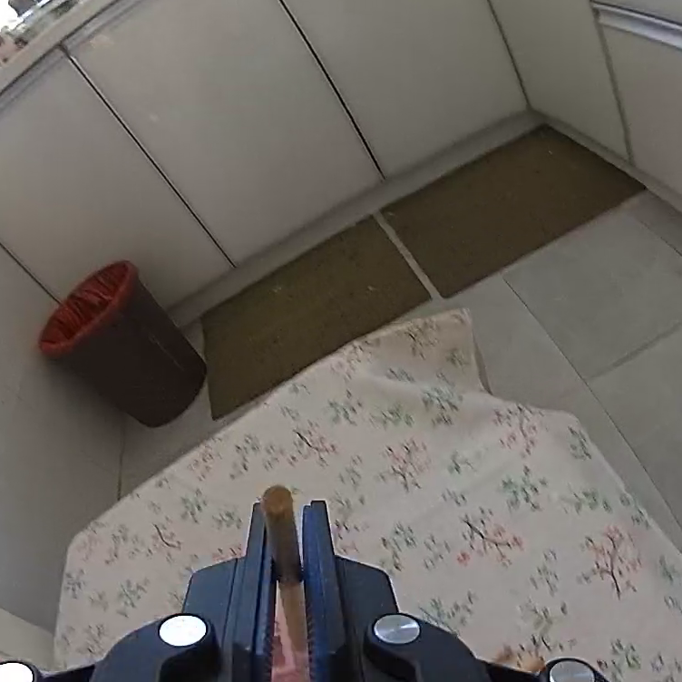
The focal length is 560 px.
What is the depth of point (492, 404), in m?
0.50
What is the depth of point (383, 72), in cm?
101.9
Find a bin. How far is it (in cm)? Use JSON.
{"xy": [110, 332], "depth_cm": 100.9}
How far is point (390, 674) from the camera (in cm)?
7.0
